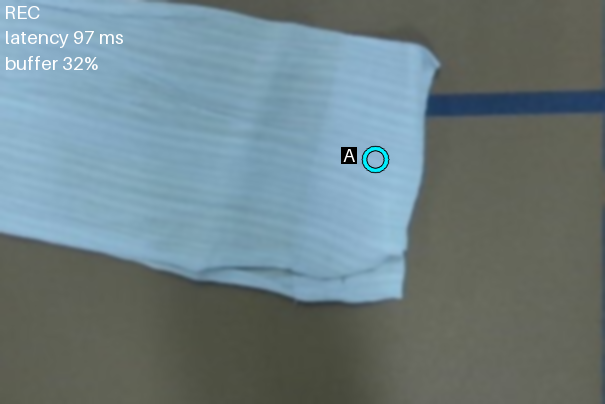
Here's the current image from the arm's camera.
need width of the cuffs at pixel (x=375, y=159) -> 48 millimeters.
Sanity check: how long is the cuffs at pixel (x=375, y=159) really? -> 117 millimeters.
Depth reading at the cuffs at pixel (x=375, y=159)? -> 341 millimeters.
